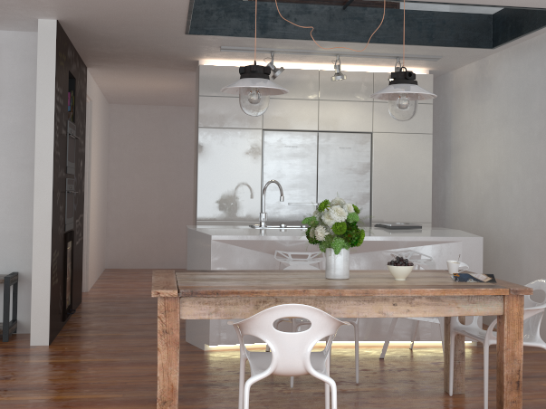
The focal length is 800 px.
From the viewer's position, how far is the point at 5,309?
250 inches

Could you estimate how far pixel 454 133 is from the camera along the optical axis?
8294mm

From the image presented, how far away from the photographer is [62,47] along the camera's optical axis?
21.6 feet

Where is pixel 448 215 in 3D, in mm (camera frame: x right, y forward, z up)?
(1858, 8445, -119)

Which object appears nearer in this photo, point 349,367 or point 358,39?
point 349,367

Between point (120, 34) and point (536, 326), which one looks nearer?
point (536, 326)

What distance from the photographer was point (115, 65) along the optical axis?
333 inches

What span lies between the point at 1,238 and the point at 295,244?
2.48m

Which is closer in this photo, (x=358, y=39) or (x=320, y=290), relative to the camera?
(x=320, y=290)

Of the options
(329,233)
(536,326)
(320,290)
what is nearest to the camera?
(320,290)

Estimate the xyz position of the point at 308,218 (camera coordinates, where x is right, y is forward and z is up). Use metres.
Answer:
(0.19, 4.33, -0.07)

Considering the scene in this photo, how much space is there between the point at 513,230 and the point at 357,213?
2977mm

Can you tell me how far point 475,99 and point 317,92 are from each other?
1560mm

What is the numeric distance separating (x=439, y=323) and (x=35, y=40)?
3993mm

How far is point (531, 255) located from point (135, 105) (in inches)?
293

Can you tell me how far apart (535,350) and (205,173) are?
348 centimetres

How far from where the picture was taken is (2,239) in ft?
22.0

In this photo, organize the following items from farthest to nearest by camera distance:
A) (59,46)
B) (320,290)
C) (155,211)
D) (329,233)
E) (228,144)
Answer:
(155,211) → (228,144) → (59,46) → (329,233) → (320,290)

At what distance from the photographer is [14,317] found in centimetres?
674

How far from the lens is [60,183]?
6.62 metres

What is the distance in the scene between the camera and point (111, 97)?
37.3 feet

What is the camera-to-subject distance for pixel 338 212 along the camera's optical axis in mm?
4279

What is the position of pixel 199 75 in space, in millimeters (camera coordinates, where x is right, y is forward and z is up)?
(-719, 7866, 1268)
